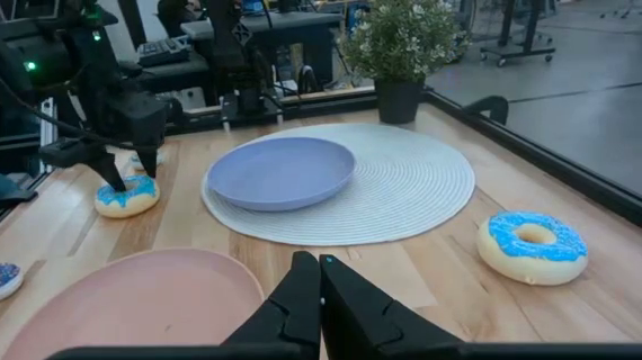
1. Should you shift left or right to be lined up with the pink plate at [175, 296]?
Going by the photo, left.
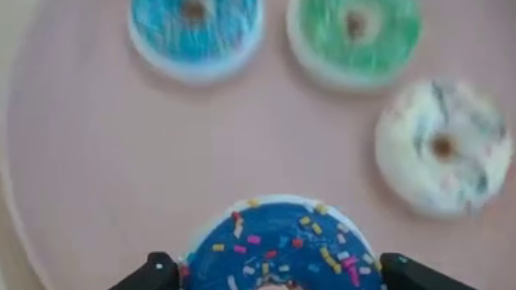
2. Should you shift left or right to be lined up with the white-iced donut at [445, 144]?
Going by the photo, right.
